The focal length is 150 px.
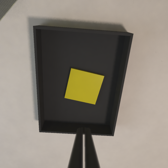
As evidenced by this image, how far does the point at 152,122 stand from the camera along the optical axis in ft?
1.139

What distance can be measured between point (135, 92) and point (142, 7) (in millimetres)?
161

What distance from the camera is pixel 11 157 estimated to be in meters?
0.389

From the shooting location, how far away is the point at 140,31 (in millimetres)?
267

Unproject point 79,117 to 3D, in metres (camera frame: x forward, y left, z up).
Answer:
(0.336, 0.010, -0.075)

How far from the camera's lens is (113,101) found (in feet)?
1.051

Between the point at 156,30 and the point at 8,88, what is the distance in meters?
0.308

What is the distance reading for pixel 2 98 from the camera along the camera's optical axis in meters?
0.320

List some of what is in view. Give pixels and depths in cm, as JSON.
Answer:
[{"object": "tile", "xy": [83, 85], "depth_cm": 30.0}, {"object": "tray", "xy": [82, 57], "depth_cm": 28.2}]

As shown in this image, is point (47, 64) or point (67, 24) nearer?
point (67, 24)

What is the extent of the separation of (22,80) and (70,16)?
0.157m

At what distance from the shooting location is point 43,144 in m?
0.371

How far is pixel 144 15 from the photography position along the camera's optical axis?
25.7cm

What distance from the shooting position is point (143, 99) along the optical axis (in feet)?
1.057

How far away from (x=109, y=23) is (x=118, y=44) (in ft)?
0.132

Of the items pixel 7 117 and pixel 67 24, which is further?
pixel 7 117

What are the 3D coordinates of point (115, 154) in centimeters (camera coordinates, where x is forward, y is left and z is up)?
(38.7, -8.2, -18.4)

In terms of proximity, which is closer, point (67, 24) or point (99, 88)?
point (67, 24)
